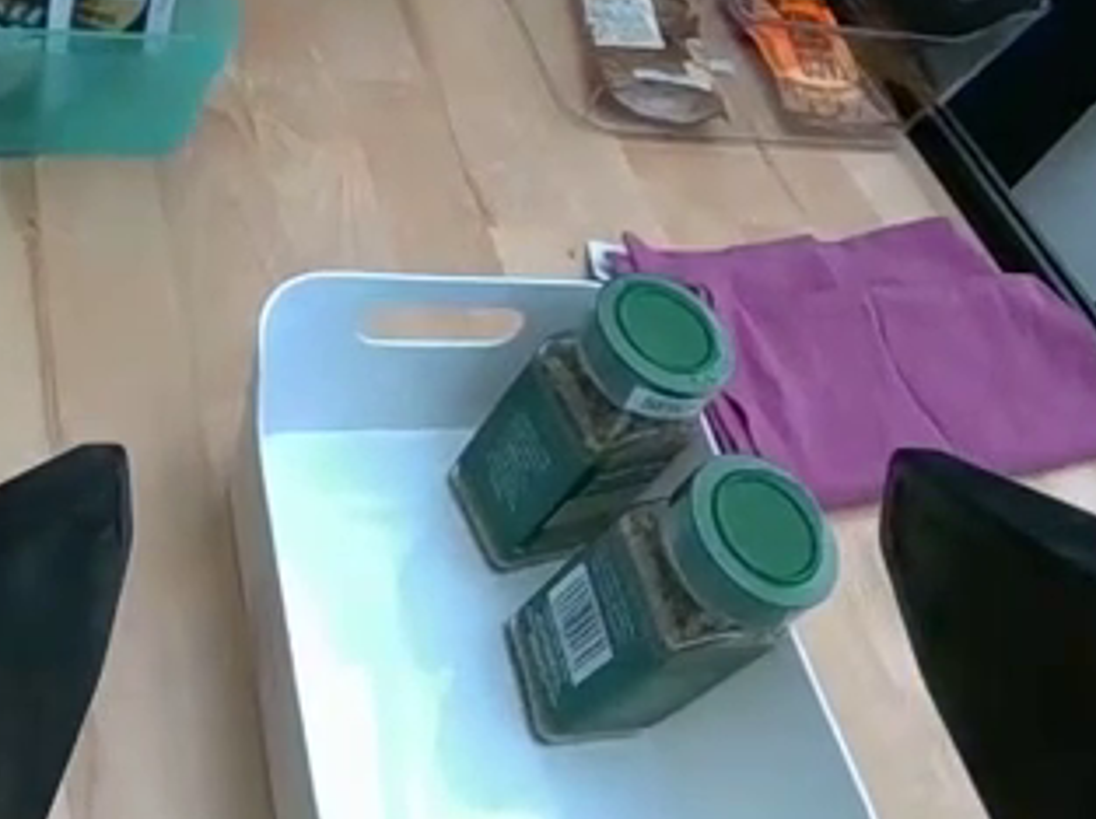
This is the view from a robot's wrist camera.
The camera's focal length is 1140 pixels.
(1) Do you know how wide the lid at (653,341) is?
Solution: Probably around 4.1 centimetres.
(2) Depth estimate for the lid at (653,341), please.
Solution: 32.3 centimetres from the camera.
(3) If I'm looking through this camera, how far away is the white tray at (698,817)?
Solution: Roughly 33.9 centimetres.
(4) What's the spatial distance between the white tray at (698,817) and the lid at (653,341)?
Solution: They're about 14.5 centimetres apart.
